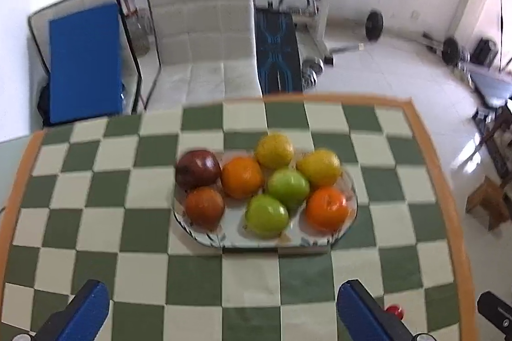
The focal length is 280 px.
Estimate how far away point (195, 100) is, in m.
0.955
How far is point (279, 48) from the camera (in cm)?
147.7
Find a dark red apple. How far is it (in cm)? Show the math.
Location: (197, 168)
Edges: (175, 173), (219, 163)
Span in pixels = sqrt((219 - 175)^2 + (173 - 163)^2) = 45 px
Real span: about 6.3 cm
Distance from the camera = focal length * real span / span in pixels = 280 * 6.3 / 45 = 39.2 cm
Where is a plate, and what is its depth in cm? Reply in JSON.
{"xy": [231, 235], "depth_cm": 39.7}
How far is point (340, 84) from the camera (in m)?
1.567
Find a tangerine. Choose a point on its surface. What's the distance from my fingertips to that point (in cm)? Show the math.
Where the fingertips would meet: at (221, 272), depth: about 13.1 cm
Tangerine: at (243, 179), depth: about 38.8 cm
Forward = object depth - fingertip depth = 38.8 - 13.1 = 25.7 cm
Right of the fingertips: about 3.1 cm
Down from the fingertips: about -6.3 cm
Straight-line distance = sqrt(forward^2 + right^2 + down^2) = sqrt(25.7^2 + 3.1^2 + (-6.3)^2) = 26.6 cm
